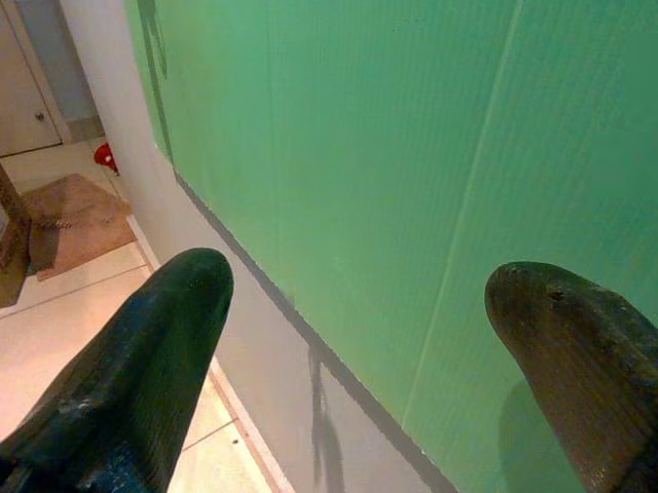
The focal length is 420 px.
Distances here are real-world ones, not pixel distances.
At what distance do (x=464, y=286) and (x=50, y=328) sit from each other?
107.2 centimetres

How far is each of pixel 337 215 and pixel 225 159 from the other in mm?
118

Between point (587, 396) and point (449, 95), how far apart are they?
0.248 feet

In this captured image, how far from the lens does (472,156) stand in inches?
4.27

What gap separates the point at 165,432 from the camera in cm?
6.8

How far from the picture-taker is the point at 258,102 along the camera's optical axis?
19.5 cm

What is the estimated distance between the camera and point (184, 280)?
0.080 metres

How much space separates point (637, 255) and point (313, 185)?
121 millimetres

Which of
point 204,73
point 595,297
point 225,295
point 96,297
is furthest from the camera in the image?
point 96,297

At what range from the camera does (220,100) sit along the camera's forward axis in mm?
232

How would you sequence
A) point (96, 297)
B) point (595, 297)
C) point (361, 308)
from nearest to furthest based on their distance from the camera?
point (595, 297)
point (361, 308)
point (96, 297)

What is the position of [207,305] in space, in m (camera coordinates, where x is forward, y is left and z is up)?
(0.086, 0.025, -0.013)

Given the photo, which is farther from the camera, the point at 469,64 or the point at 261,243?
the point at 261,243

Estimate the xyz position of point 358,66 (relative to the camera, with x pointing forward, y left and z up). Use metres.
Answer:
(0.132, -0.010, 0.056)

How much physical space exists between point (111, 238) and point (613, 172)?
4.149 ft

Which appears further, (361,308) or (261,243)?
(261,243)

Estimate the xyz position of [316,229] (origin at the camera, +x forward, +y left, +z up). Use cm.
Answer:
(19.1, 0.6, 0.6)

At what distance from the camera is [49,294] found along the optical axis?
1.012 metres

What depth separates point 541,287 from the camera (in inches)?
3.21

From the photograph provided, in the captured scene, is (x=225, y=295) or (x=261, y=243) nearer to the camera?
(x=225, y=295)

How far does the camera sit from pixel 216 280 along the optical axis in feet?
0.301

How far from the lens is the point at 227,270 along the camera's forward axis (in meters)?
0.099

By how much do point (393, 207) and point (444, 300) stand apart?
3.5 cm
